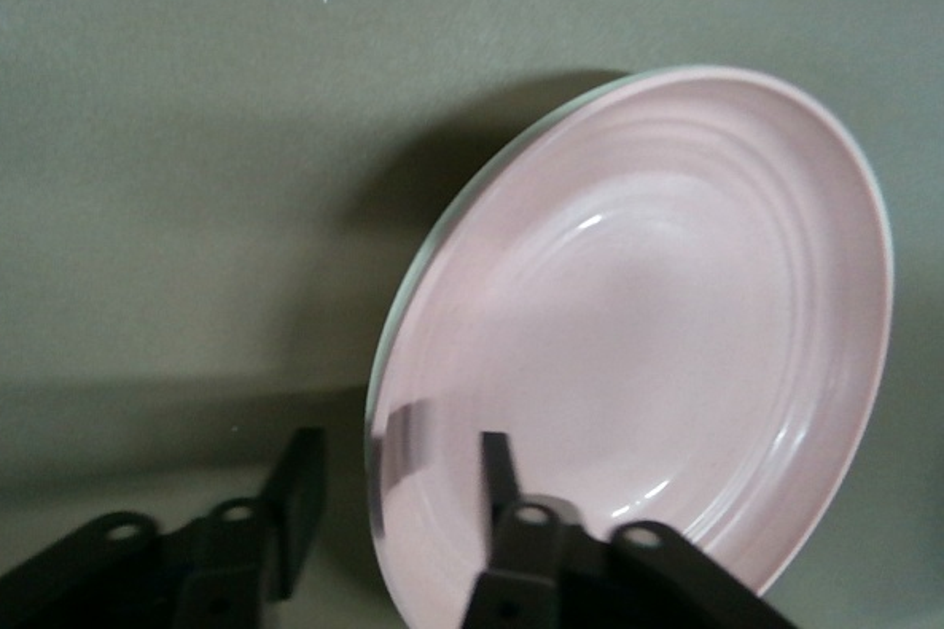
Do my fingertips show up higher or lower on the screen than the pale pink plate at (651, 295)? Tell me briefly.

In the image, the fingertips appear lower than the pale pink plate at (651, 295).

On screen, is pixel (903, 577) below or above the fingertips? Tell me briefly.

Pixel (903, 577) appears below the fingertips in the photo.

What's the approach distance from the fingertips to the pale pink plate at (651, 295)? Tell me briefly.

Estimated 3 centimetres.

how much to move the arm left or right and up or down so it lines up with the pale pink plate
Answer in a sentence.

That's 8 centimetres to the right and 5 centimetres up.

